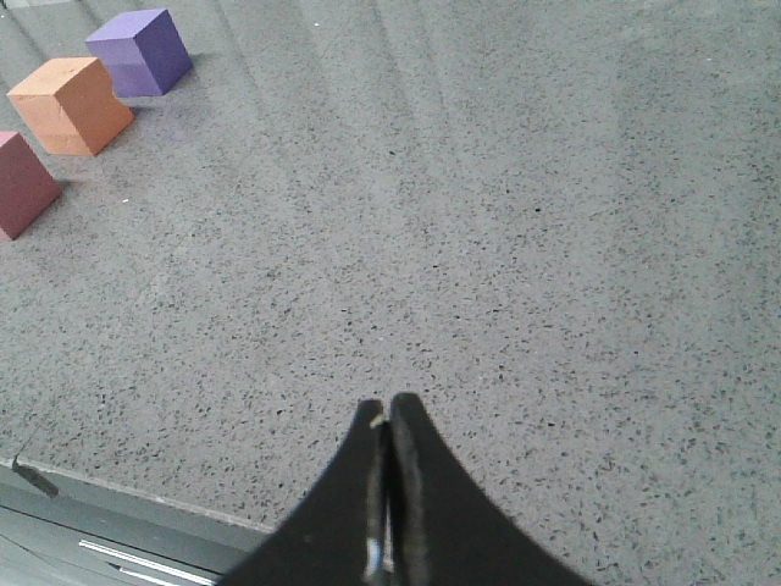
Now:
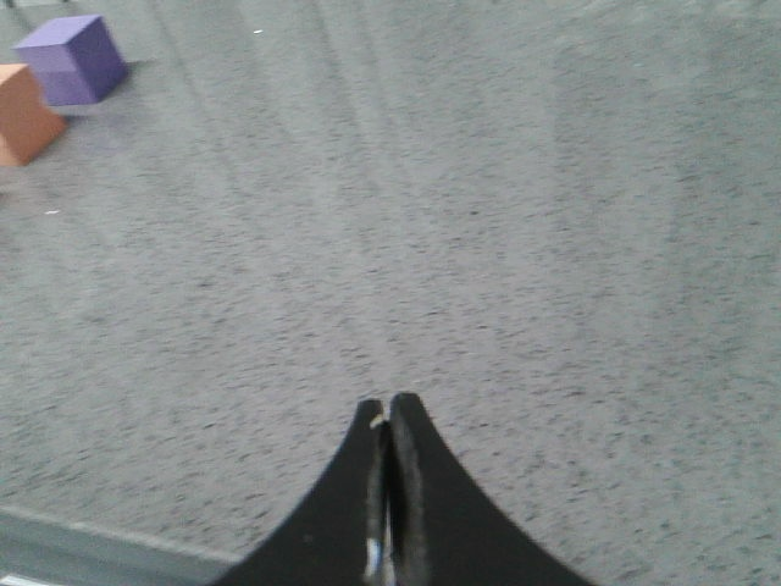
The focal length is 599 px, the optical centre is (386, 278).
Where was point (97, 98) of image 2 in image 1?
[163, 90]
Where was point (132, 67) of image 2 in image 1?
[196, 60]
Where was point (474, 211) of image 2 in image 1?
[537, 208]
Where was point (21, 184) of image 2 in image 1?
[94, 173]
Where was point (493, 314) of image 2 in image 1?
[559, 312]
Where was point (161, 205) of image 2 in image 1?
[228, 196]
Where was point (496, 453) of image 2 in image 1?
[563, 453]
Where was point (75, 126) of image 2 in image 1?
[143, 117]
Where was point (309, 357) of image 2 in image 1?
[375, 349]
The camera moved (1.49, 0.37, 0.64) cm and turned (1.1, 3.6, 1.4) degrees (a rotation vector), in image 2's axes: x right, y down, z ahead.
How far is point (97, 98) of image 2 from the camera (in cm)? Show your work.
Match in image 1: (163, 90)
Lens distortion: small
Corrected for the turn = (163, 90) rotated by (-1.1, -3.6, -1.4) degrees = (116, 104)
Disparity in x = 116 - 97 = 19 px
Pixels from centre = 116 - 386 = -270 px
Depth = (focal length × move right - pixels from centre × move ahead) / disparity = (599 × 1.49 - (-270) × 0.64) / 19 = (892.51 - (-172.8)) / 19 = 1065.31 / 19 = 56.1 cm
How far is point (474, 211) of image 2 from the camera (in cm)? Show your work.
Match in image 1: (537, 208)
Lens distortion: small
Corrected for the turn = (537, 208) rotated by (-1.1, -3.6, -1.4) degrees = (496, 217)
Disparity in x = 496 - 474 = 22 px
Pixels from centre = 496 - 386 = 110 px
Depth = (focal length × move right - pixels from centre × move ahead) / disparity = (599 × 1.49 - 110 × 0.64) / 22 = (892.51 - 70.4) / 22 = 822.11 / 22 = 37.4 cm
